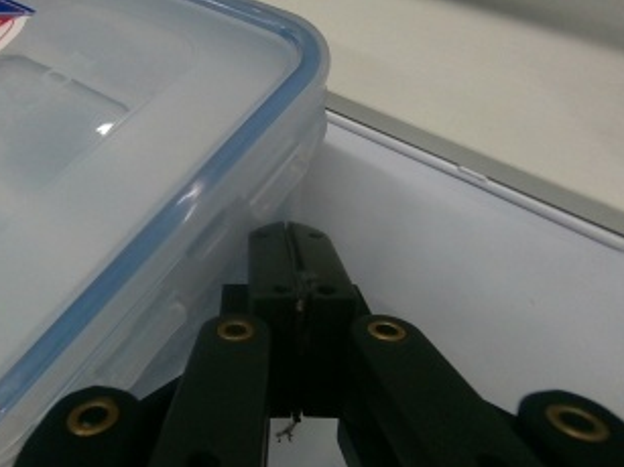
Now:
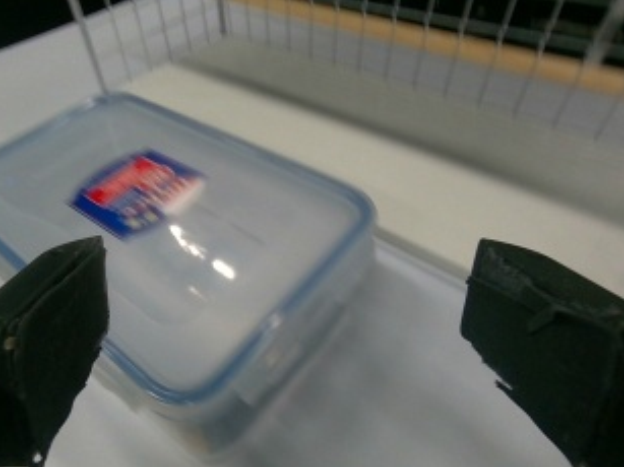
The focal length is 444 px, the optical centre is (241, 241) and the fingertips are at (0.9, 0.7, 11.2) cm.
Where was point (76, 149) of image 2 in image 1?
out of view
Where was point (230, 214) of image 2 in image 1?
[72, 66]
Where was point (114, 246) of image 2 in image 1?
out of view
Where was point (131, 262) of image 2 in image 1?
out of view
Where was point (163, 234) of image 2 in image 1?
out of view
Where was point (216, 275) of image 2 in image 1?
[32, 170]
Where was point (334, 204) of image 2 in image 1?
[258, 42]
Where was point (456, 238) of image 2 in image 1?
[448, 103]
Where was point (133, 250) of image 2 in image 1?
out of view
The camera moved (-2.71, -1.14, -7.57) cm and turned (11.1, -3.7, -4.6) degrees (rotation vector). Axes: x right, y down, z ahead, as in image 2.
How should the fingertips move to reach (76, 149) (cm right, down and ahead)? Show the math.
Same point in image 1: out of view, so can't triangulate
Depth by eye ≈ 23.2 cm
Right of the camera = (x - centre x) · depth / focal length = (76 - 241) · 23.2 / 444 = -8.6 cm
Down from the camera = (y - centre y) · depth / focal length = (149 - 241) · 23.2 / 444 = -4.8 cm
Offset = (right, down, depth) - fingertips = (-8.6, -4.8, 23.2) - (0.9, 0.7, 11.2) = (-9.5, -5.5, 12.0) cm
If I closed now, would that point be between the fingertips? no
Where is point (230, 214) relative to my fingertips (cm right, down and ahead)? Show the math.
Same point in image 1: (72, 66)
Lens distortion: small
With the camera's turn undone = (72, 66) rotated by (-11.1, 3.7, 4.6) degrees = (123, 151)
Disparity in x = 123 - 230 = -107 px
Pixels from centre = 123 - 241 = -118 px
Depth = (focal length · move right - pixels from centre · move ahead) / disparity = (444 · (-2.71) - (-118) · (-7.57)) / (-107) = (-1203.24 - 893.26) / (-107) = -2096.5 / (-107) = 19.6 cm
Right of the camera = (x - centre x) · depth / focal length = (230 - 241) · 19.6 / 444 = -0.5 cm
Down from the camera = (y - centre y) · depth / focal length = (214 - 241) · 19.6 / 444 = -1.2 cm
Offset = (right, down, depth) - fingertips = (-0.5, -1.2, 19.6) - (0.9, 0.7, 11.2) = (-1.4, -1.9, 8.4) cm
If I closed now, would that point be between the fingertips? no
